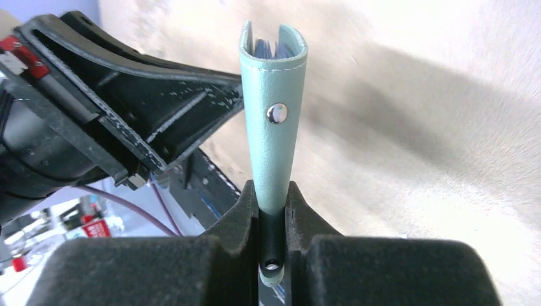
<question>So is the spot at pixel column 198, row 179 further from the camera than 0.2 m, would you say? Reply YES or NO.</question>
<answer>YES</answer>
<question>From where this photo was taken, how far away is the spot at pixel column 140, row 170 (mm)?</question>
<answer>Around 167 mm</answer>
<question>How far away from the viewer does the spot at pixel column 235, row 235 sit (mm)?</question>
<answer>Around 77 mm</answer>
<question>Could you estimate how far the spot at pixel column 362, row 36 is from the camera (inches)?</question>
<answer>Around 6.8 in</answer>
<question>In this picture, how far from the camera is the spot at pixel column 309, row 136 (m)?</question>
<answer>Around 0.226 m</answer>
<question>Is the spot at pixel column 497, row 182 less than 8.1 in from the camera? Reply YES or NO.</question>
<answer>YES</answer>
